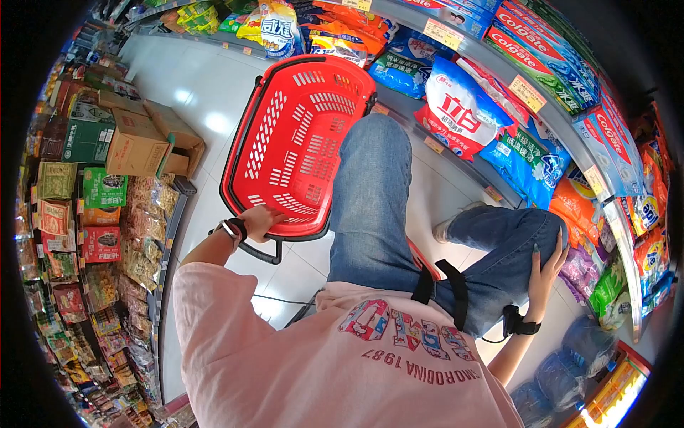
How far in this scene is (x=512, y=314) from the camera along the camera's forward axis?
317 millimetres

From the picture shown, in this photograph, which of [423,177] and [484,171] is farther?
[423,177]

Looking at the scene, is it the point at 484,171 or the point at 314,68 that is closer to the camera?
the point at 314,68

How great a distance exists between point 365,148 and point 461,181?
52.4 cm

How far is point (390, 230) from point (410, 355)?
0.21 m

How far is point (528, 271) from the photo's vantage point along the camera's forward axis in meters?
0.31

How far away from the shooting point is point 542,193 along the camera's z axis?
435 millimetres

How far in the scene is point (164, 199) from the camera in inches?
29.41

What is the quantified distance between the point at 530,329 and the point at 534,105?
0.40 m

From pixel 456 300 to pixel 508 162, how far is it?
0.43 m

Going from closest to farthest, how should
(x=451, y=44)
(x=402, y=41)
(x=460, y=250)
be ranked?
(x=451, y=44)
(x=402, y=41)
(x=460, y=250)

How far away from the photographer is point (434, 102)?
50.1 cm

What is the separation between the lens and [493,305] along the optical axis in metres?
0.34

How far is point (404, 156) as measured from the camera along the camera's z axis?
0.36 meters

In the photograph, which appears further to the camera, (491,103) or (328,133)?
(328,133)

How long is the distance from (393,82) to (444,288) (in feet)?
2.02

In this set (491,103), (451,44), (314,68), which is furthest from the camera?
(314,68)

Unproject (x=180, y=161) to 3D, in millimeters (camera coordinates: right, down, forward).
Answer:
(-865, -299, 826)

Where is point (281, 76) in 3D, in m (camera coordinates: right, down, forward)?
(-0.187, -0.385, 0.473)

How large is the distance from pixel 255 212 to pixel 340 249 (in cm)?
22.4

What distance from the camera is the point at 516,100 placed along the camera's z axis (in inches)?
13.80

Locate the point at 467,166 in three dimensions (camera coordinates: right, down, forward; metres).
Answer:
(0.375, -0.172, 0.622)

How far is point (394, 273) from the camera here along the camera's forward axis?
0.38 m
